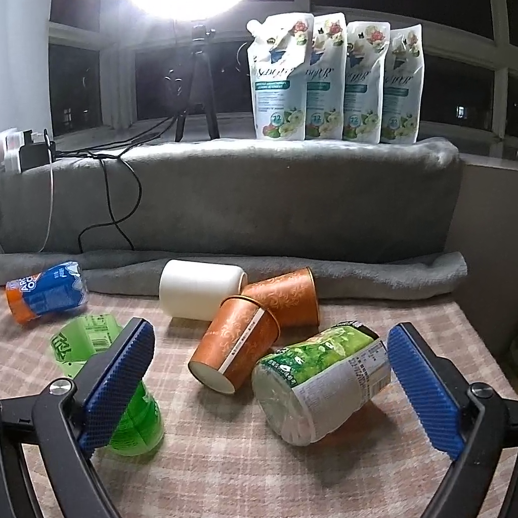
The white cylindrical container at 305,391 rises 81mm from the table.
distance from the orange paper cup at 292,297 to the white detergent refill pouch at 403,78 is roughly 412mm
